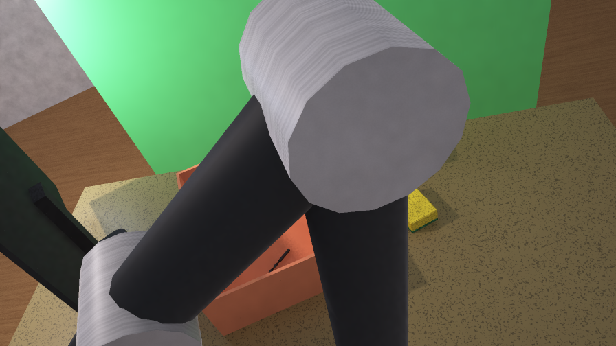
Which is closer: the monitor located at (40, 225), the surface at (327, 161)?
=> That would be the surface at (327, 161).
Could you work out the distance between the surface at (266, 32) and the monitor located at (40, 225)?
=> Straight line: 28.4 inches.
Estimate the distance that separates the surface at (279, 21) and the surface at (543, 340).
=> That's roughly 28.2 inches.
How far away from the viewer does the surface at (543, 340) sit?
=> That's 28.8 inches.
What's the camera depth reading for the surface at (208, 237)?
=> Roughly 12.2 inches.
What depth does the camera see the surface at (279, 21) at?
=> I'd say 10.2 inches.
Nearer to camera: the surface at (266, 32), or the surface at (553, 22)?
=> Going with the surface at (266, 32).
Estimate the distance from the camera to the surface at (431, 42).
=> It's about 52.7 inches away.
